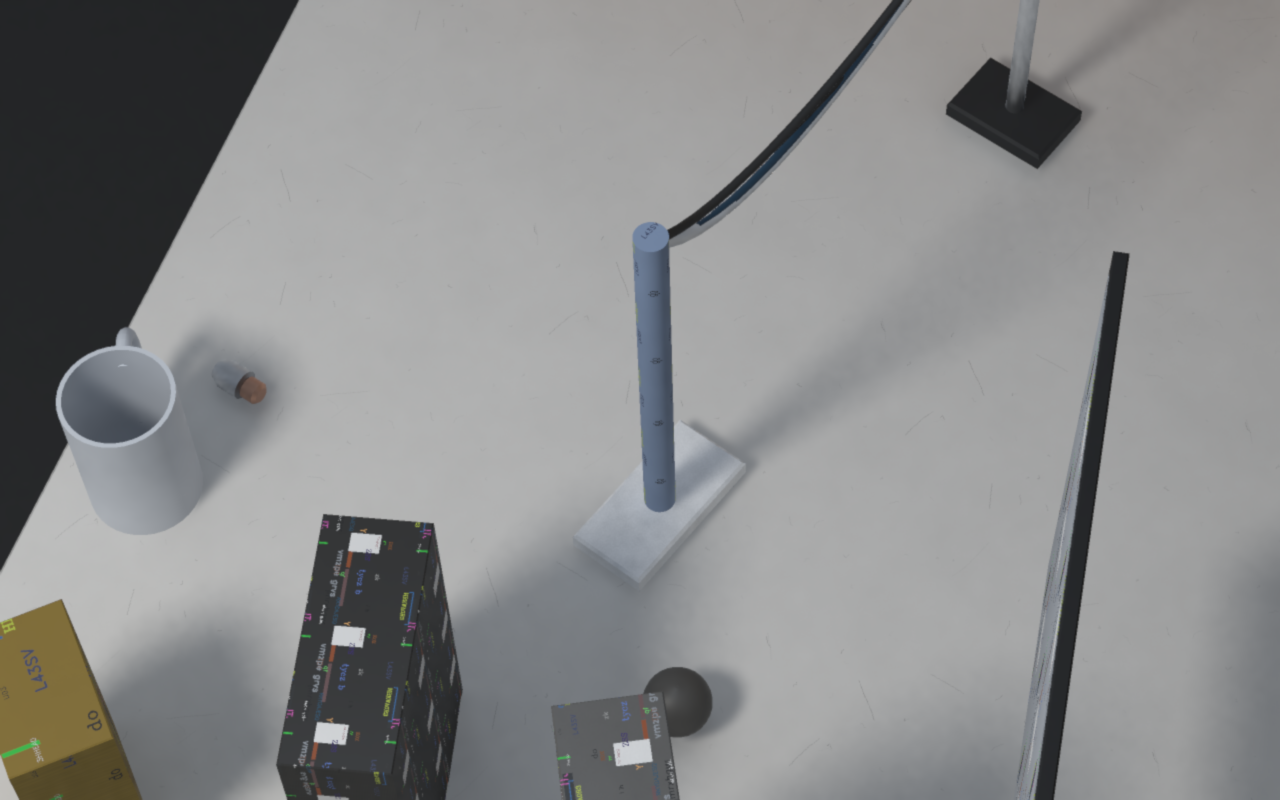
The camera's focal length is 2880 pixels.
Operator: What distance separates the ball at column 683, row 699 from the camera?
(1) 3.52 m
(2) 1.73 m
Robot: 2
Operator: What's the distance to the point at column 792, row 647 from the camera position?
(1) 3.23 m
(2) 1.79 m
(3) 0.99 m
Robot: 2
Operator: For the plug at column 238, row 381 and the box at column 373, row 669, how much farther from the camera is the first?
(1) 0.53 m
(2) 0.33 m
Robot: 2
